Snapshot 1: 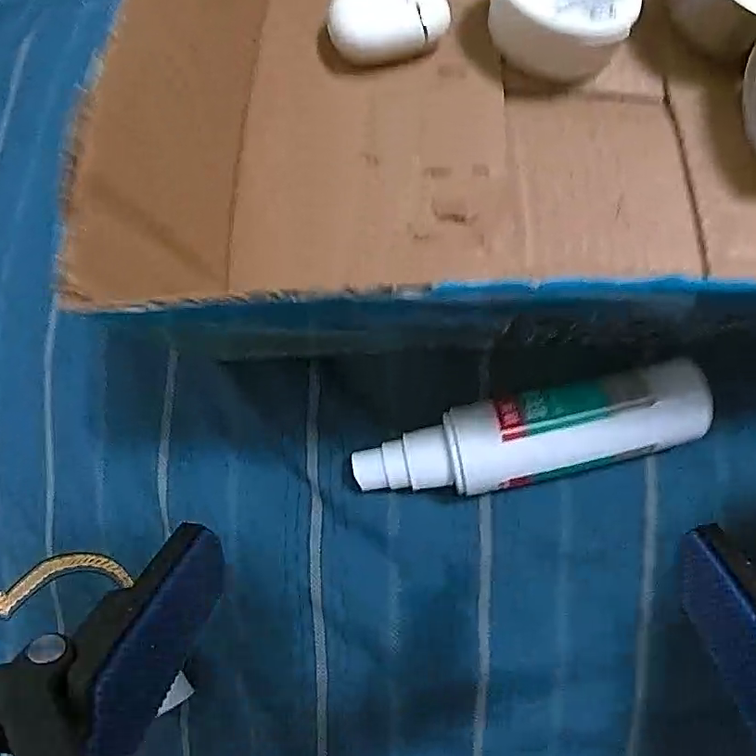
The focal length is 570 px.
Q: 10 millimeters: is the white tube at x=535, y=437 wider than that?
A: Yep
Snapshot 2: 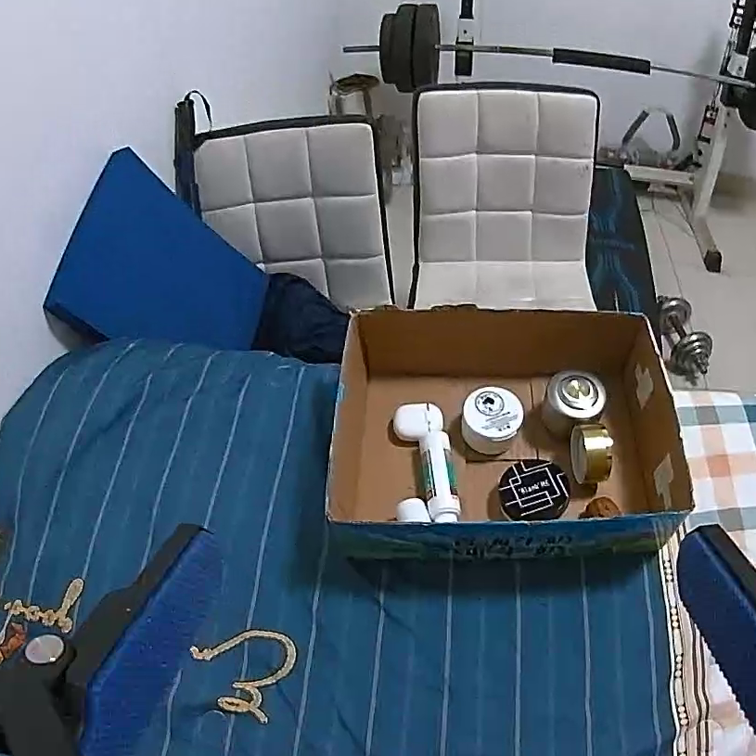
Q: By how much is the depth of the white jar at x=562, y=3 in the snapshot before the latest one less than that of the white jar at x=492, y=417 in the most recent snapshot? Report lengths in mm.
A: 404 millimeters
